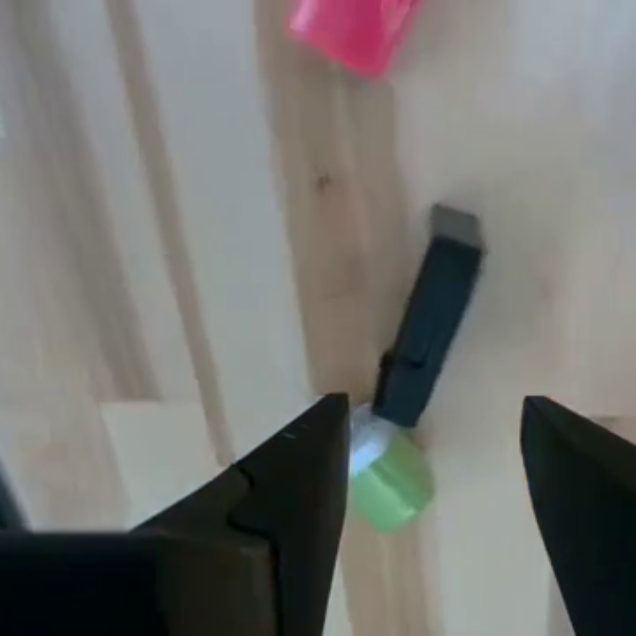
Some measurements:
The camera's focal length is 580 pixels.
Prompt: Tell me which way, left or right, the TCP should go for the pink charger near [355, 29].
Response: left

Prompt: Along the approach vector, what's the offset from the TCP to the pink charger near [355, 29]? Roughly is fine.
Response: 0.06 m

